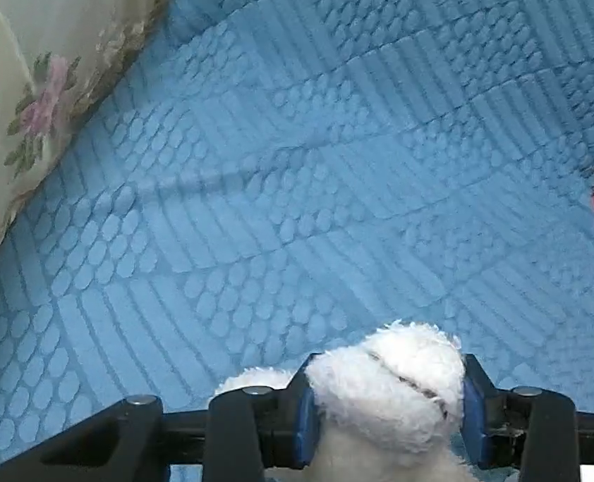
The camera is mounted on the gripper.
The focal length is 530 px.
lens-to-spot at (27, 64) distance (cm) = 18.7
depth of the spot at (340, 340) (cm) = 25.9
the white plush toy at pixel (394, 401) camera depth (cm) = 11.9
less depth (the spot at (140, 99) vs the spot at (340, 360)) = spot at (340, 360)
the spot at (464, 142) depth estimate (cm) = 36.7
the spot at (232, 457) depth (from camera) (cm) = 7.9
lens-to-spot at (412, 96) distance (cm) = 35.5
